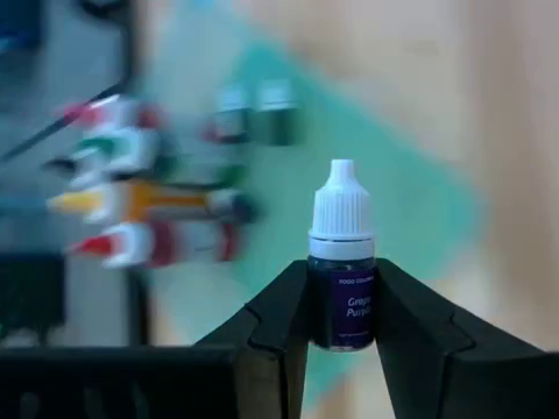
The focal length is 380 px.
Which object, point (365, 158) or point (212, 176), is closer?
point (365, 158)

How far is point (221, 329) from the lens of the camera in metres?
0.067

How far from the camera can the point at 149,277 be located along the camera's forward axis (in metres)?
0.396

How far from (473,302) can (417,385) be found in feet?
0.499

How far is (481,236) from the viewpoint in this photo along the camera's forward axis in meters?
0.197

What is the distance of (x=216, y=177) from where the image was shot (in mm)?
301

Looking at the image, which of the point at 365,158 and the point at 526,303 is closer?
the point at 526,303

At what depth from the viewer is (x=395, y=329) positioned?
0.267 feet

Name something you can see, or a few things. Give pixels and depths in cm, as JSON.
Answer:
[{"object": "bottle", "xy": [340, 274], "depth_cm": 9.1}]

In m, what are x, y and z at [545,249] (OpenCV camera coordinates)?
(0.133, 0.020, 0.177)

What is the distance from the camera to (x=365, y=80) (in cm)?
24.7

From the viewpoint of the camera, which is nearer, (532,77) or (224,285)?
(532,77)

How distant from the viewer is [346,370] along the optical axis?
0.809ft

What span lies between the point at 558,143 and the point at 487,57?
6.1cm

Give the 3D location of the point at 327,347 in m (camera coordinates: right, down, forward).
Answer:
(0.012, 0.035, 0.094)

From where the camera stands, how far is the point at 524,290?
183 millimetres

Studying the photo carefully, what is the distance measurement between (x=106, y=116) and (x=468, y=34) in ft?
0.753

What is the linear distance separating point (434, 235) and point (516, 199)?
0.047m
